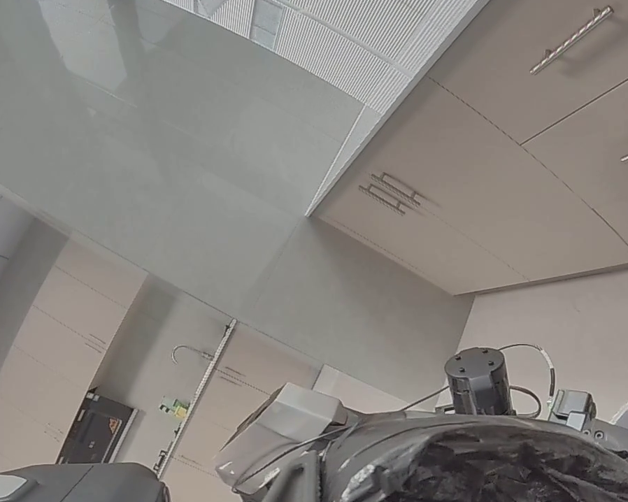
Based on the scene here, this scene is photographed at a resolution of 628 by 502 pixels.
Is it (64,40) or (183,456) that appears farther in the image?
(183,456)

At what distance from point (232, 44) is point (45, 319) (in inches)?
93.74

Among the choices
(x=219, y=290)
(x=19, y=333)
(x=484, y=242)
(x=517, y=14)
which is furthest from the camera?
(x=19, y=333)

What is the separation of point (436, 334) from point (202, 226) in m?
0.96

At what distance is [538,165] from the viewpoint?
0.62 metres

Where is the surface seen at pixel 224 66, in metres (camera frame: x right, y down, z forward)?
(-0.356, -0.742, 1.350)

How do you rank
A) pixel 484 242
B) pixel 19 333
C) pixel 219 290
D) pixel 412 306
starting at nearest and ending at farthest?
pixel 484 242, pixel 219 290, pixel 412 306, pixel 19 333

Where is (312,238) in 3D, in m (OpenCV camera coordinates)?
(-0.004, -0.047, 1.302)

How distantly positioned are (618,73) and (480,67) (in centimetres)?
20.9

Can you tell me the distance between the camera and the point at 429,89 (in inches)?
23.70

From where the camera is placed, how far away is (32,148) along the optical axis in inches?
42.70

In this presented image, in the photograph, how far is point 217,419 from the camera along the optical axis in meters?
2.46

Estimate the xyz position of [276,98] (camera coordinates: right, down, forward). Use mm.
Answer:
(-148, -601, 1379)

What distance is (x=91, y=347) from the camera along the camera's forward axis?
2400 millimetres

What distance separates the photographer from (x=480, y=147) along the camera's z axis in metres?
0.67

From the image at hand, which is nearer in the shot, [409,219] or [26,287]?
[409,219]

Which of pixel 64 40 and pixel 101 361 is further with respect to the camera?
pixel 101 361

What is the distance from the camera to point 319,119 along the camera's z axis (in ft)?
4.63

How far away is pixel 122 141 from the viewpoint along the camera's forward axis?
1181 millimetres

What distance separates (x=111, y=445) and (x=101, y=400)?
388 millimetres

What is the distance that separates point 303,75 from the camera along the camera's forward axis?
143.7 cm

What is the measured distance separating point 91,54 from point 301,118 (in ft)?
2.92

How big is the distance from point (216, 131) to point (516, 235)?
3.455 feet
